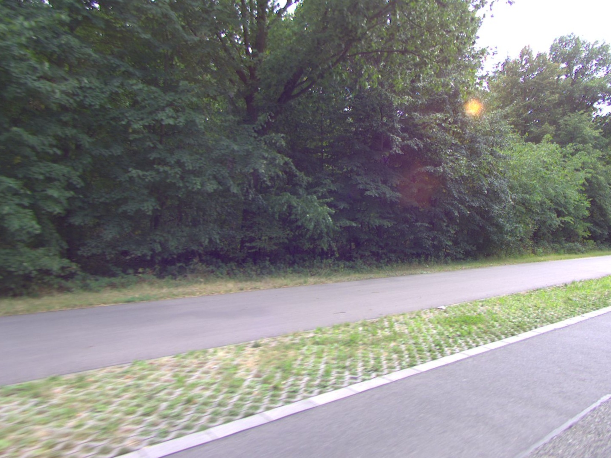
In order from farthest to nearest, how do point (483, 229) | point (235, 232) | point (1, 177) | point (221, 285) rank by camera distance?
point (483, 229), point (235, 232), point (221, 285), point (1, 177)

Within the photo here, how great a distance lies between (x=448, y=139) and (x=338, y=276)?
810 centimetres

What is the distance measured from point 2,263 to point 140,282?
108 inches

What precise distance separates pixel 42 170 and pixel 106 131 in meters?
2.57

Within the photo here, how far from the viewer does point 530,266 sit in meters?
16.1

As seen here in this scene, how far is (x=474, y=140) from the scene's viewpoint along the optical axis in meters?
17.8

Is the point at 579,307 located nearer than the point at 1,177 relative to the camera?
No

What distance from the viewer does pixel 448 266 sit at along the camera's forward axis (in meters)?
15.5

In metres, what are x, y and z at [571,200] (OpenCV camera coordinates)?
(16.91, -1.73, 26.87)

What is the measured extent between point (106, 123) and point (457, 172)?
11.5 m

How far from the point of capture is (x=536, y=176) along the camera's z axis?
2172 cm

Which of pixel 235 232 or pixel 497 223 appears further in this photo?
pixel 497 223

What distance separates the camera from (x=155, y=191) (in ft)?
41.1

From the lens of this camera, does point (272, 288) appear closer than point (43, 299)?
No

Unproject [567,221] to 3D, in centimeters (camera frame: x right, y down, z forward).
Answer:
(1729, -45, 2788)

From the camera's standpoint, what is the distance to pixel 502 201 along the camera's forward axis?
65.8 ft

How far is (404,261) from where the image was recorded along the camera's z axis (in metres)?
16.5

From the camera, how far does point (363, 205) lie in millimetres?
15558

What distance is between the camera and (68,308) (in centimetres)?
739

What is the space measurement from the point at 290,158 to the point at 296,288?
18.2 feet

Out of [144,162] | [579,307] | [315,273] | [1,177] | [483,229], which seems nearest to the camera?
[1,177]

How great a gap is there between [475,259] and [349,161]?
7.37 metres

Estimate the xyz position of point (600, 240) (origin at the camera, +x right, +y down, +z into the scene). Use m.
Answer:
(21.14, 0.79, 30.27)
